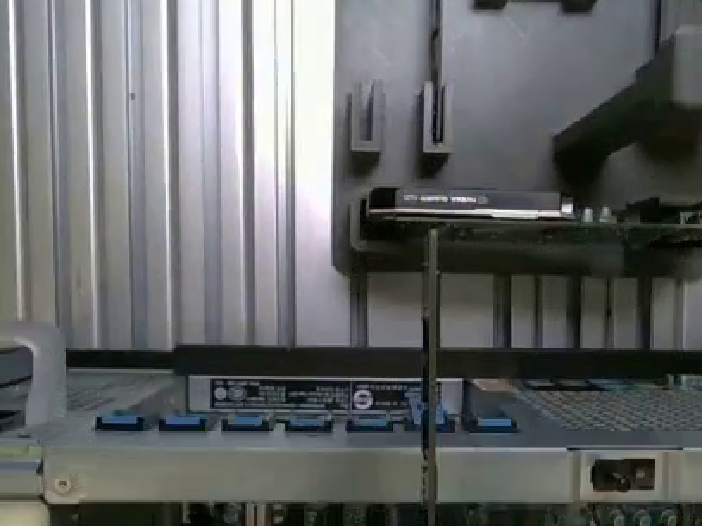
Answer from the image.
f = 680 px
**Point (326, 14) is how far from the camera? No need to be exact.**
0.37m

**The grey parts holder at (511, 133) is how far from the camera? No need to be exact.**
0.37m

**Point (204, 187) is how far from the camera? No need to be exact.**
0.37m

